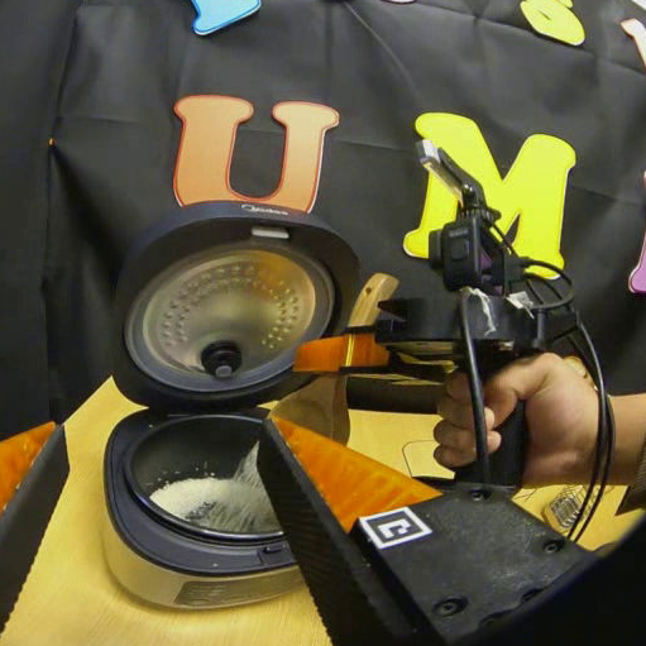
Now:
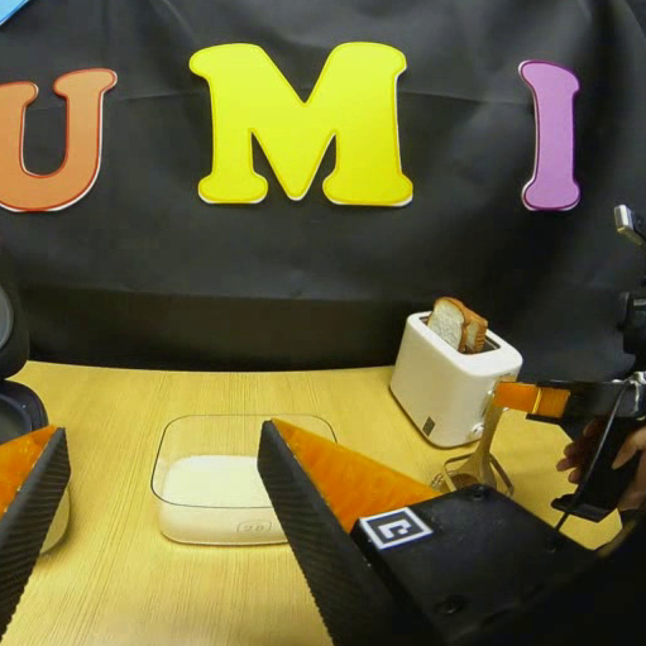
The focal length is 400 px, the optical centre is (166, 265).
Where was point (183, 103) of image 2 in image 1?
[403, 158]
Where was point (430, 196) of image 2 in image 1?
[572, 273]
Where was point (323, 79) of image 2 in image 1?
[517, 162]
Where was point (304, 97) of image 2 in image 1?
[502, 176]
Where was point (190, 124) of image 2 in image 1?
[406, 180]
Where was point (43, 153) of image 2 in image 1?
[253, 176]
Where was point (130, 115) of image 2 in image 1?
[350, 159]
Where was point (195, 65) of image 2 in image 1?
[420, 126]
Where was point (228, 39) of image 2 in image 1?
[449, 110]
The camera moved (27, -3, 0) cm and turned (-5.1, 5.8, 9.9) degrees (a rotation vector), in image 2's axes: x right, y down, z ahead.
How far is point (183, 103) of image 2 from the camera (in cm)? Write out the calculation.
In image 1: (403, 158)
Lens distortion: too large to triangulate
Estimated depth ≈ 57.9 cm
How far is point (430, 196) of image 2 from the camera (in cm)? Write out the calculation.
In image 1: (572, 273)
Lens distortion: too large to triangulate
Estimated depth ≈ 49.2 cm
